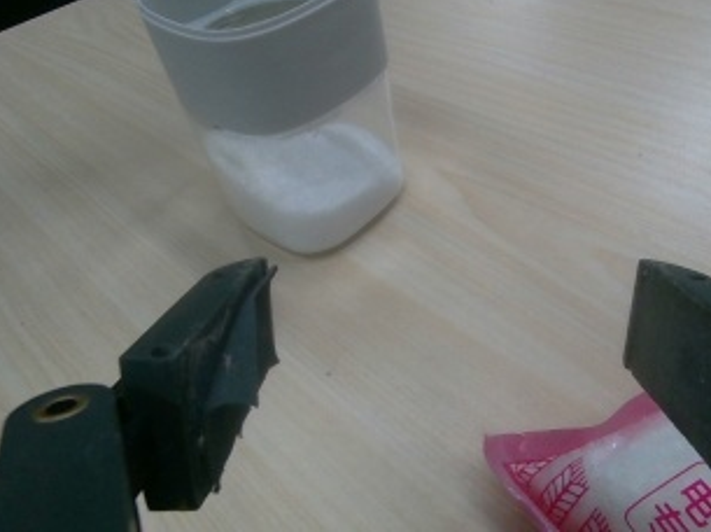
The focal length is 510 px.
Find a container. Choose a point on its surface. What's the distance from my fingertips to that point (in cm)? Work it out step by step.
Where the fingertips would meet: pixel (442, 281), depth: about 11.2 cm
Container: pixel (290, 113), depth: about 17.2 cm
Ahead = object depth - fingertip depth = 17.2 - 11.2 = 6.0 cm
Right of the fingertips: about -4.7 cm
Down from the fingertips: about -5.4 cm
Straight-line distance = sqrt(ahead^2 + right^2 + down^2) = sqrt(6.0^2 + (-4.7)^2 + (-5.4)^2) = 9.3 cm
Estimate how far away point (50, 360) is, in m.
0.207
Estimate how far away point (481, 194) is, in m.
0.244
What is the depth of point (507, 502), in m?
0.153
